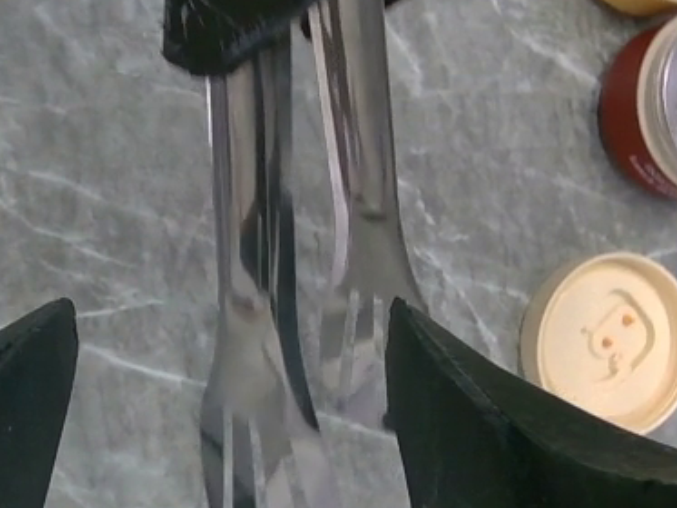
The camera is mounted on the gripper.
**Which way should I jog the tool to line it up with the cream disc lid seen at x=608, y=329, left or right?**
right

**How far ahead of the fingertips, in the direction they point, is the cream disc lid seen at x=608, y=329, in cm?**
16.3 centimetres

